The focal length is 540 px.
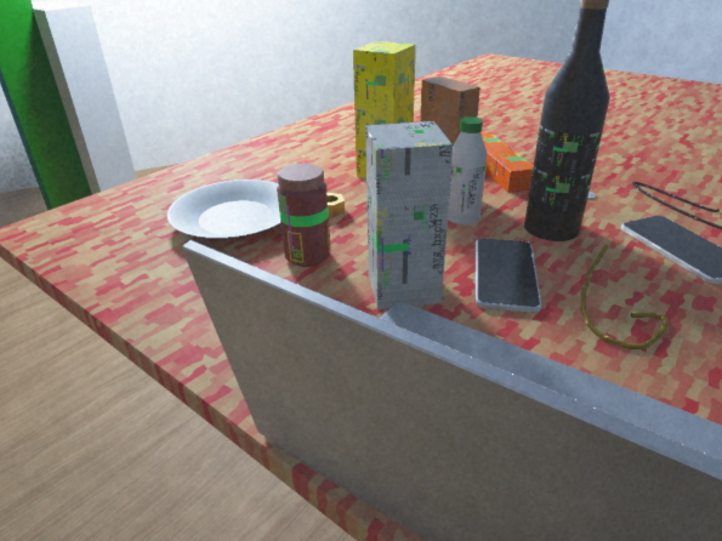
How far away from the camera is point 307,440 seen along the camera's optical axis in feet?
1.322

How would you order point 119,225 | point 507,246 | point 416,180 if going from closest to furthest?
point 416,180, point 507,246, point 119,225

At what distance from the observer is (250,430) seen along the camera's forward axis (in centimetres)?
47.3

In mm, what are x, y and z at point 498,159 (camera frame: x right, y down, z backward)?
(225, -182, -883)

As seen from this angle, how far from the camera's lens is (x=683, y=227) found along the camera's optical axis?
0.737m

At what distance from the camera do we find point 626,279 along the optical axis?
2.135 feet

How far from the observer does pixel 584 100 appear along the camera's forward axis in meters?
0.627

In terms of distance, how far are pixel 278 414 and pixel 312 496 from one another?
0.082 m

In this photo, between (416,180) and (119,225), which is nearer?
(416,180)

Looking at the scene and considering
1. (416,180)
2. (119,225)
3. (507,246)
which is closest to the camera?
(416,180)

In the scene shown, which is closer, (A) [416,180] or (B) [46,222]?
(A) [416,180]

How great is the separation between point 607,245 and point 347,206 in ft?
1.221

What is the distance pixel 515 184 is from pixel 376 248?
0.382m

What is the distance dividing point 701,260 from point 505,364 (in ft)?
1.112

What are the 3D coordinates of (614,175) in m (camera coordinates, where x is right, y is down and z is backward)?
(0.429, -0.161, -0.909)

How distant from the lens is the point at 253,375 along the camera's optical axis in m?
0.388

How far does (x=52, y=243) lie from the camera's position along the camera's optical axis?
0.758 m

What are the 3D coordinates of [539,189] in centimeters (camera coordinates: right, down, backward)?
(23.5, -10.6, -70.9)

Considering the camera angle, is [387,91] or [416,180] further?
[387,91]

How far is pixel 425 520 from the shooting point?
1.192ft

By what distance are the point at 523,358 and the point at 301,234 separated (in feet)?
0.973

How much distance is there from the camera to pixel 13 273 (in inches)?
76.19

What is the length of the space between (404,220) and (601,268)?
0.285 m
